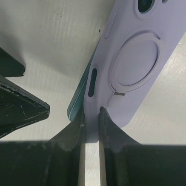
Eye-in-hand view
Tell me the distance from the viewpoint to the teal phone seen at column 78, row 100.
13.9 cm

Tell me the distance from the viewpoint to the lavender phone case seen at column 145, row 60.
14.9 cm

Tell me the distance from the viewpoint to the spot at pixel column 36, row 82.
19.1 cm

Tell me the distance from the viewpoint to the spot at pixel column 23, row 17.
16.8 cm

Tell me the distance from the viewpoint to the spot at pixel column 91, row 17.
15.9 cm

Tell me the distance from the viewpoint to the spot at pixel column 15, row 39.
17.7 cm

